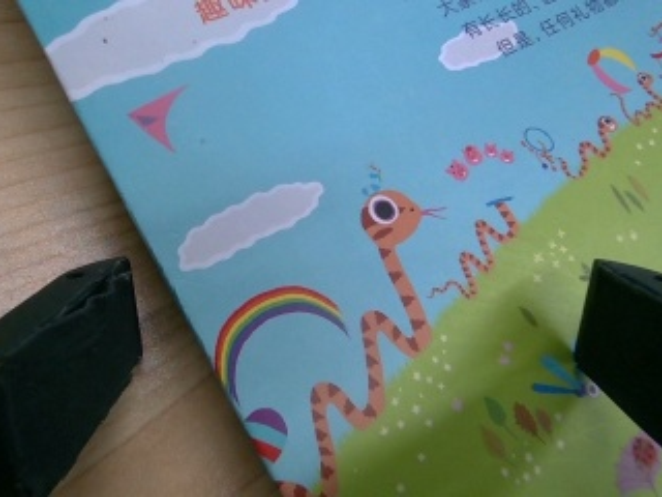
The surface at (497, 408) is at a depth of 8.5 cm.
When the surface at (149, 464) and the surface at (503, 65) are compared by distance to the camera, the closer is the surface at (149, 464).
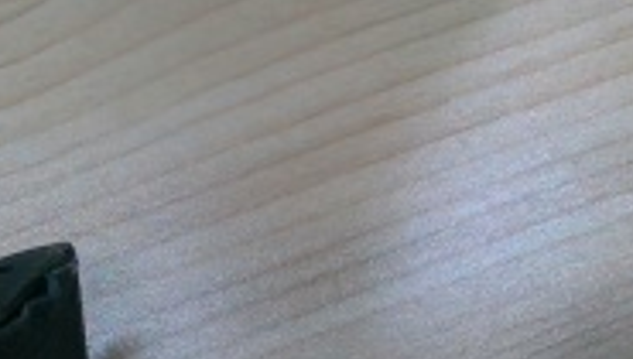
The surface at (467, 244) is at a depth of 11.2 cm.
When the surface at (11, 353) and the surface at (367, 121) are compared by distance to the camera, the closer is the surface at (11, 353).
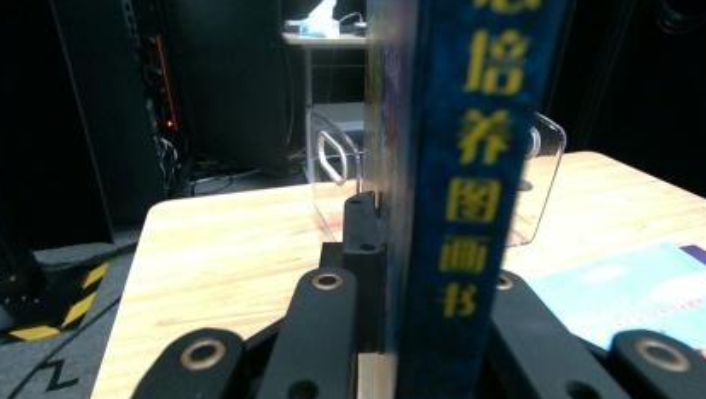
The surface at (582, 220) is at a depth of 50.2 cm.
When the surface at (324, 92) and the surface at (567, 167) are compared by distance to the camera, the closer is the surface at (567, 167).
